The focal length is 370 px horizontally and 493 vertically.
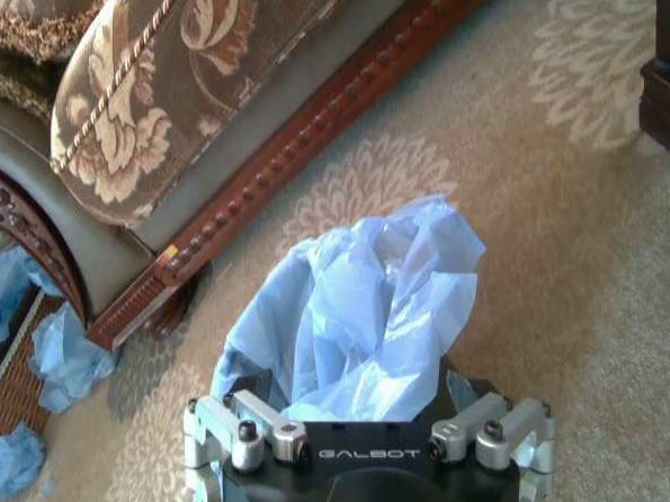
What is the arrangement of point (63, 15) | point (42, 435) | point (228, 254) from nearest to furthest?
point (63, 15), point (228, 254), point (42, 435)

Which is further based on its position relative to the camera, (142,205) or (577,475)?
(142,205)

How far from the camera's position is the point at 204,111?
0.626 m

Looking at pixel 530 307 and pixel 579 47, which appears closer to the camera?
pixel 530 307

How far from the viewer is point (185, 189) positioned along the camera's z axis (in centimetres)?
78.5

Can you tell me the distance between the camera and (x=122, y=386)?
102.3 centimetres

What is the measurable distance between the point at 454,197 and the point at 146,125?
1.738 feet

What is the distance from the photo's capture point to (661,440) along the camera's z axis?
0.350 metres

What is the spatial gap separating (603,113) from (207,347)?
834 millimetres

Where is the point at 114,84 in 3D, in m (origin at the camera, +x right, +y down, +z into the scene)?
(-0.358, -0.202, 0.599)

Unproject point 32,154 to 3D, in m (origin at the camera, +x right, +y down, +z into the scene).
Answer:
(-0.572, -0.136, 0.696)

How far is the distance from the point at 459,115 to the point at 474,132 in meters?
0.054

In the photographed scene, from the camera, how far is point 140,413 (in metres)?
0.909

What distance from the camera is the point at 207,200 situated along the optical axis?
81.6cm

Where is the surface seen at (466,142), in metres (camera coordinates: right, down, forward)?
(0.241, -0.149, 0.671)

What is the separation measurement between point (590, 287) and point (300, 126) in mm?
548

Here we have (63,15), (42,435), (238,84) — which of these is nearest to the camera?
(238,84)

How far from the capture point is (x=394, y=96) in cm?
86.2

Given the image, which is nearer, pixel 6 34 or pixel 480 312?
pixel 480 312

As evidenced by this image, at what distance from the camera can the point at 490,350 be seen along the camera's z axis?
483 millimetres

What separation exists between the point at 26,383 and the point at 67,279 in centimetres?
60.6

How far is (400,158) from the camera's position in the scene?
76.0 centimetres

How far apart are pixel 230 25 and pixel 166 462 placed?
2.151 feet
